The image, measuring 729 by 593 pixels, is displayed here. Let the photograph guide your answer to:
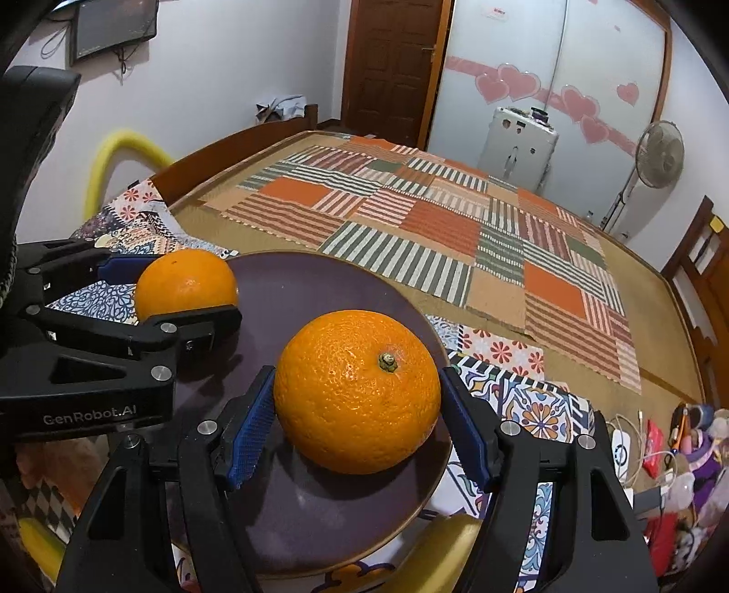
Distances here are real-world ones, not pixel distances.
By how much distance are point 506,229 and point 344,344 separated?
74.2cm

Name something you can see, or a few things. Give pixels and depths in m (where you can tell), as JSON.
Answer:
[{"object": "plate", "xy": [318, 278], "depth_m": 0.189}, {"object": "yellow fruit", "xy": [444, 548]}]

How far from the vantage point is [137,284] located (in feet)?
0.389

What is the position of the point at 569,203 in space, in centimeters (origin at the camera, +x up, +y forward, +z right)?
(68.6, 144.3, 146.9)

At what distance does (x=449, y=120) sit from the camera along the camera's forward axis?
1.507 metres

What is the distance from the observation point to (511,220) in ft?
2.344

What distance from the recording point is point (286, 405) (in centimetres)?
8.9

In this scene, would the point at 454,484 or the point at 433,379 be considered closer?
the point at 433,379

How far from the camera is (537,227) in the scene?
2.350ft

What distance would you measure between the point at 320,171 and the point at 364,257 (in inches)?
16.51

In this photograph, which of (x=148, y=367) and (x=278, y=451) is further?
(x=278, y=451)

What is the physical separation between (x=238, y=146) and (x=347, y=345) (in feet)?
3.078

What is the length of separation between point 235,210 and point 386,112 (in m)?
2.201

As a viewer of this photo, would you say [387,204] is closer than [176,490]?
No

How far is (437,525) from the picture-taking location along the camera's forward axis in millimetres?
92

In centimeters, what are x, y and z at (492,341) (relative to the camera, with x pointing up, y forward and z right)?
(-6.4, 42.5, 22.5)

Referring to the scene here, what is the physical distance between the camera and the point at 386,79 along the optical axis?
1.886 m

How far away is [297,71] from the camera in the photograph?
156.8 centimetres
